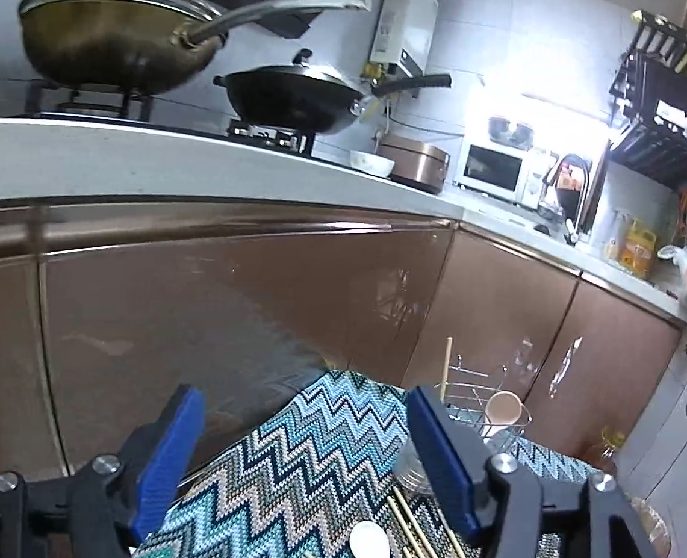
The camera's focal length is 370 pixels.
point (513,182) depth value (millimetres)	1512
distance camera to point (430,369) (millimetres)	1283
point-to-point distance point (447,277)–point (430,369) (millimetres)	339
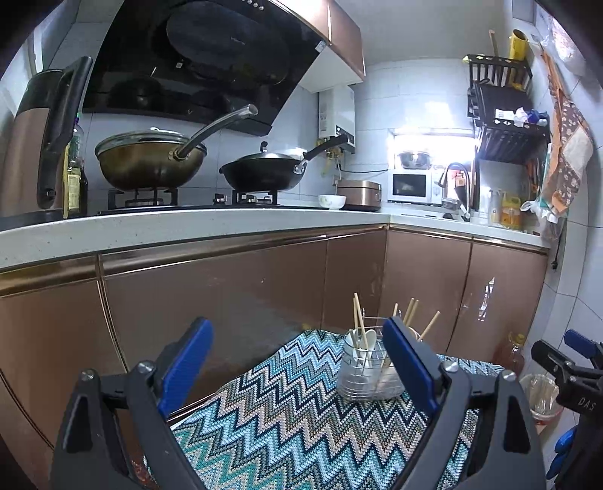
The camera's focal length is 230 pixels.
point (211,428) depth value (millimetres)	280
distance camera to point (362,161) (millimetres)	1672
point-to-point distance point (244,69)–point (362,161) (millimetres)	1225
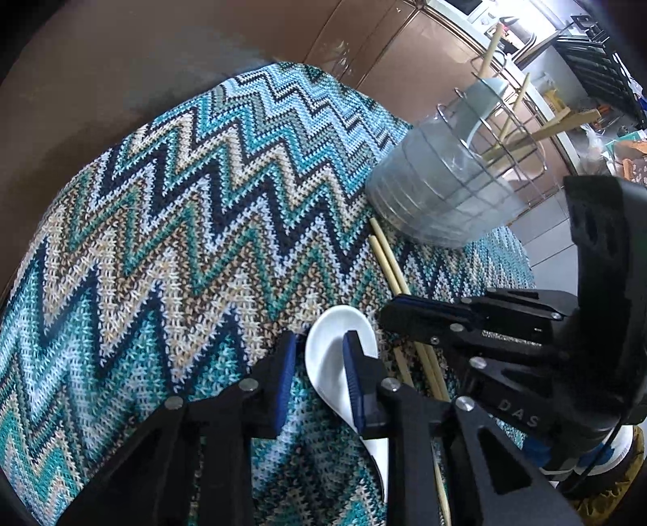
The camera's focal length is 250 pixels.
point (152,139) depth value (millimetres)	124
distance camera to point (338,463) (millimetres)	103
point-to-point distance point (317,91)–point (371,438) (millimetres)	324
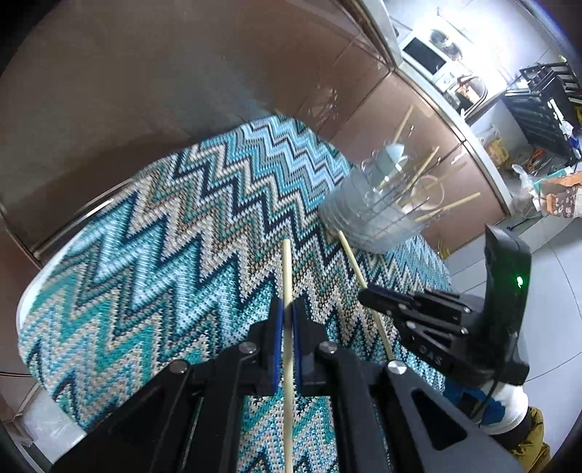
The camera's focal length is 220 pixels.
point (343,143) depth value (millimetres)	1011
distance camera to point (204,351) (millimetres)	151
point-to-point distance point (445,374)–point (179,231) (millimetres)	248
